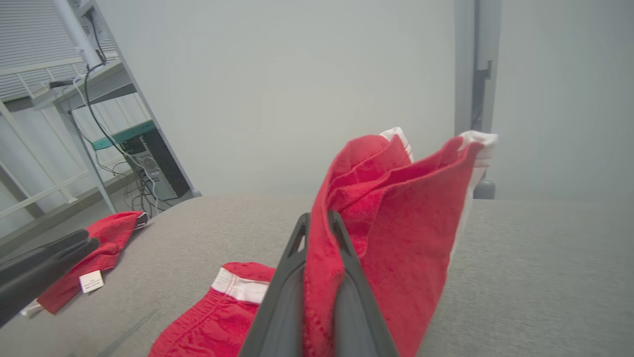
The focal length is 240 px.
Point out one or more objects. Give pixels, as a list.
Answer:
- cloth (396, 218)
- red garment (102, 249)

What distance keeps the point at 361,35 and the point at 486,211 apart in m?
0.440

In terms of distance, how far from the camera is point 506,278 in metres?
0.213

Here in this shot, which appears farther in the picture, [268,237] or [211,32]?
[211,32]

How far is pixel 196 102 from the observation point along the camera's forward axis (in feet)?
2.606

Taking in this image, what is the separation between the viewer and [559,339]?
0.161 meters

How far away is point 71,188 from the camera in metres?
2.210

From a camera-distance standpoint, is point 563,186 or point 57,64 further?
point 57,64

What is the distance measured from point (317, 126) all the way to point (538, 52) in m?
0.477

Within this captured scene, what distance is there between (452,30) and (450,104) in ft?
0.458

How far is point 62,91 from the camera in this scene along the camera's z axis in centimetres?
113.2

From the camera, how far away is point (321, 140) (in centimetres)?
69.1

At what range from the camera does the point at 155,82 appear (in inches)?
31.88

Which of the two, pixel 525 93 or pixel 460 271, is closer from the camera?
pixel 460 271

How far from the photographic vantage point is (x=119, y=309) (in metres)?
0.306

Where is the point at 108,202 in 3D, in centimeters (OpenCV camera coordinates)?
(-146.2, 2.3, 170.2)

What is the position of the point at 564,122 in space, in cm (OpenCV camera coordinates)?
(48.8, -15.0, 45.7)

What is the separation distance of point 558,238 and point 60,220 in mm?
3016
